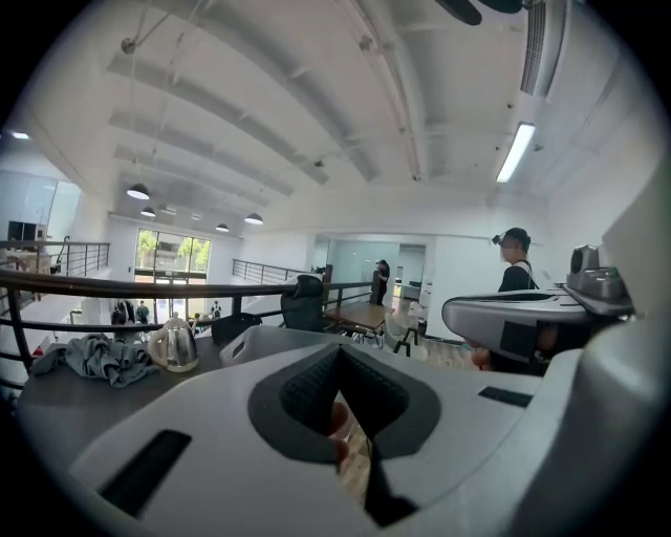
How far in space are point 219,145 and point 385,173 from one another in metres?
4.030

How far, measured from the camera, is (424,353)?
56.03 inches

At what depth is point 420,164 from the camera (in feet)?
8.307

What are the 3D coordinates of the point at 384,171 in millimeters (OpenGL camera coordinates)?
(1136, 2278, -3405)

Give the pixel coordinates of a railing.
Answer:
(106, 285)

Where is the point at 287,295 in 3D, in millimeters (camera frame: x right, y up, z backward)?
(-337, -202, -1043)

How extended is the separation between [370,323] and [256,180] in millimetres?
4630

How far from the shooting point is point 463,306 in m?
0.106

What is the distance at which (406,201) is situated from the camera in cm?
333.5

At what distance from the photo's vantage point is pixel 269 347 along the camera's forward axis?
50.1cm

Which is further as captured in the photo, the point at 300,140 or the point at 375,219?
the point at 375,219

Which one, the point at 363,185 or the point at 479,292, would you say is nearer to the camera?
the point at 479,292

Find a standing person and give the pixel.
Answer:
(515, 282)

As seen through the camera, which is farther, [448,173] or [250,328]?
[448,173]

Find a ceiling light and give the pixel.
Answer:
[517, 153]

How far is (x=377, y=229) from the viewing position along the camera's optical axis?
11.896 ft

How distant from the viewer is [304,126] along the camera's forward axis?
7.667 feet

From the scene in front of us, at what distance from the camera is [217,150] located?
2.784 meters

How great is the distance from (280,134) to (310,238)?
9.832 ft

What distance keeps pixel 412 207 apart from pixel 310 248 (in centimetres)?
316.2
